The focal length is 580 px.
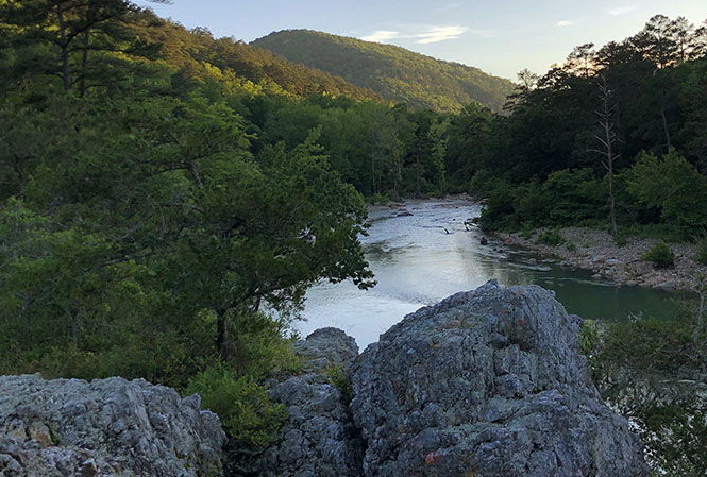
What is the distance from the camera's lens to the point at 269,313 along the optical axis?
1107 cm

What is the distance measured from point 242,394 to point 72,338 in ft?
15.2

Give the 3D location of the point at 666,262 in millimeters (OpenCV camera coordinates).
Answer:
(12395, 938, 23009)

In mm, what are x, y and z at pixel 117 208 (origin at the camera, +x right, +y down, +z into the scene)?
(-3888, -501, 9469)

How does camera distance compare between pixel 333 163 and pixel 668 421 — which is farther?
pixel 333 163

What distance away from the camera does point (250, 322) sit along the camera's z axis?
868 centimetres

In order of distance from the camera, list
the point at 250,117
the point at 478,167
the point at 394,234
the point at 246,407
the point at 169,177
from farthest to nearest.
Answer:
the point at 250,117 → the point at 478,167 → the point at 394,234 → the point at 169,177 → the point at 246,407

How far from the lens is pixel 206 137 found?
32.3 ft

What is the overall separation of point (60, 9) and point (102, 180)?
41.4 feet

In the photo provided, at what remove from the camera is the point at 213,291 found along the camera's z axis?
7.77m

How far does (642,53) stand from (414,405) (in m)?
35.3

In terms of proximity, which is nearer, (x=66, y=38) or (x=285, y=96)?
(x=66, y=38)

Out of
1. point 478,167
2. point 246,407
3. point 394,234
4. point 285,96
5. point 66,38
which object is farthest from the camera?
point 285,96

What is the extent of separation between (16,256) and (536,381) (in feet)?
30.7

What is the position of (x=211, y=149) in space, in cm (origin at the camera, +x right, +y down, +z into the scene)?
(-247, -155, 989)

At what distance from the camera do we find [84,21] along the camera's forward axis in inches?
736

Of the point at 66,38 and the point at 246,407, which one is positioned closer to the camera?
the point at 246,407

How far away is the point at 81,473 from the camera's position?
4.41 metres

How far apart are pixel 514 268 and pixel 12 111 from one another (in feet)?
64.8

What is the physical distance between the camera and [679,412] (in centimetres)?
751

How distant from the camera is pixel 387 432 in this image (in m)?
6.35

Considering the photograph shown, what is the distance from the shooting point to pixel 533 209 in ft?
113

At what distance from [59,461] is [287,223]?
455cm
